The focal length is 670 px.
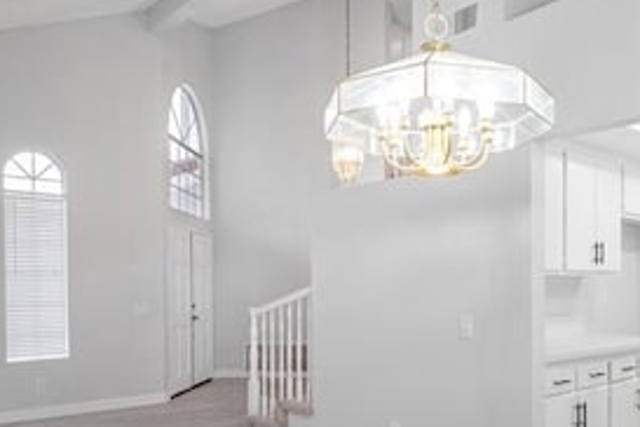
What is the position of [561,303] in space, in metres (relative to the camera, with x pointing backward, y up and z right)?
(-5.05, -0.72, 1.89)

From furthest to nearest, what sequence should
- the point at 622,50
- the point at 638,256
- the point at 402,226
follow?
the point at 638,256 → the point at 402,226 → the point at 622,50

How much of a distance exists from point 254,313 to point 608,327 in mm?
3080

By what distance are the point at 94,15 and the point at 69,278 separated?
9.21ft

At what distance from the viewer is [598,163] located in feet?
14.6

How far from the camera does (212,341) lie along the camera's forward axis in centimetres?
970

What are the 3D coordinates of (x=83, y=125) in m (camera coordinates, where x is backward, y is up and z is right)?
(-7.48, 0.88, -2.49)

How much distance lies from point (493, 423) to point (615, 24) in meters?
2.17

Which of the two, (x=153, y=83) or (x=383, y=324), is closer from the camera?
(x=383, y=324)

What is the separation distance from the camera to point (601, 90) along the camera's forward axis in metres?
3.25

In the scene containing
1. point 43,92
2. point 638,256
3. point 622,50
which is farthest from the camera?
point 43,92

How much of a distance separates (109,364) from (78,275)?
103cm

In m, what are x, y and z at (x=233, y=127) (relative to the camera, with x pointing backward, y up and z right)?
(-10.01, 1.17, -1.22)

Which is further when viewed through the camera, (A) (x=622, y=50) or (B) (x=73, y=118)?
(B) (x=73, y=118)

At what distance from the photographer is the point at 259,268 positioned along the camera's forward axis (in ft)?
31.5

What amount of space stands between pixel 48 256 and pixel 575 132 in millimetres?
5655

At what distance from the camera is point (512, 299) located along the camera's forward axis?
3.61m

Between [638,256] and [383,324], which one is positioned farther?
[638,256]

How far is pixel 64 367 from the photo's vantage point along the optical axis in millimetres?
7078

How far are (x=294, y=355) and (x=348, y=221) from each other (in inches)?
71.4

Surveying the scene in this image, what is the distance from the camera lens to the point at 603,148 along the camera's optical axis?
436cm

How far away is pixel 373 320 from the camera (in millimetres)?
4501

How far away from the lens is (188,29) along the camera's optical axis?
9.77m
